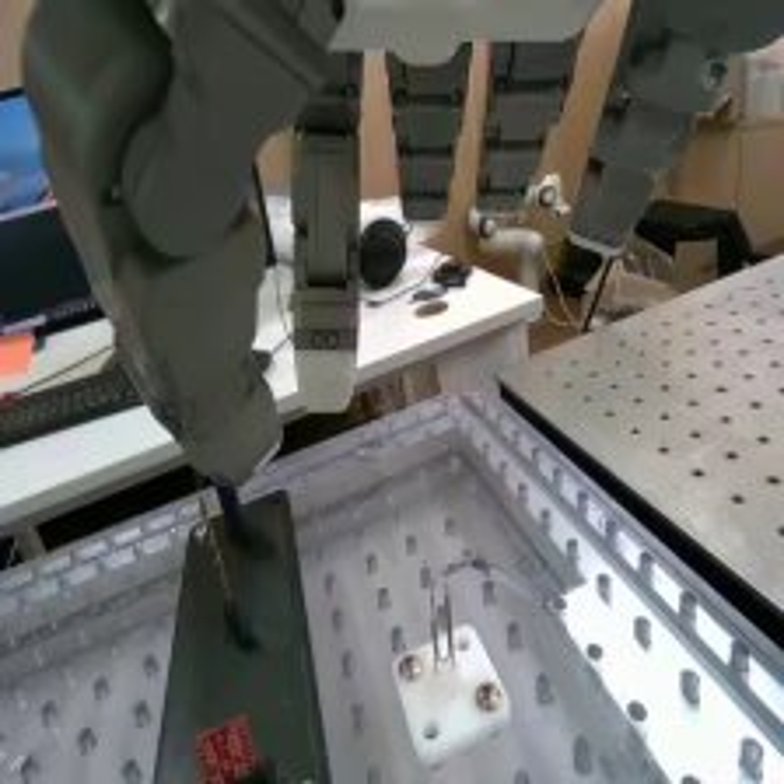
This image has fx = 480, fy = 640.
**Question:** How wide is the white block, for grasping purposes?
[A] 29 mm
[B] 41 mm
**Answer:** [B]

**Question:** Find the distance between the paper clip and the white block.
[A] 48 mm
[B] 32 mm
[C] 114 mm
[D] 74 mm
**Answer:** [B]

**Question:** Quick one: depth of the paper clip?
[A] 138 mm
[B] 333 mm
[C] 215 mm
**Answer:** [C]

